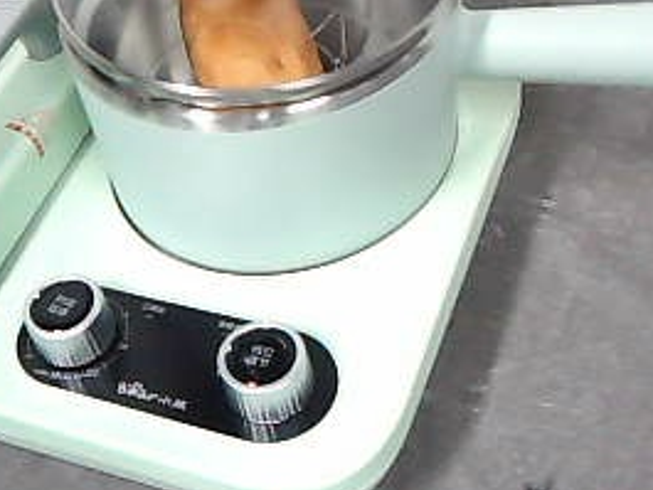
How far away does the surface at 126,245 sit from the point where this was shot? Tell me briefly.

46.9 cm from the camera.

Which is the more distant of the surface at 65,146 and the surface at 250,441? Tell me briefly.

That would be the surface at 65,146.

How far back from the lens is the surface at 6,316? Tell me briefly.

About 44.9 cm from the camera.

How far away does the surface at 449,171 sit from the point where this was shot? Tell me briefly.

I'd say 47.5 cm.

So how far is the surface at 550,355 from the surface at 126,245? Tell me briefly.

They're about 18.3 cm apart.

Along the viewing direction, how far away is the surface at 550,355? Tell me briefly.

47.6 cm from the camera.

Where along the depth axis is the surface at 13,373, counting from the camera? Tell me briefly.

Maybe 43.1 cm.

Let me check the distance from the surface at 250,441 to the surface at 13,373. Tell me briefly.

Around 10.4 cm, point to point.

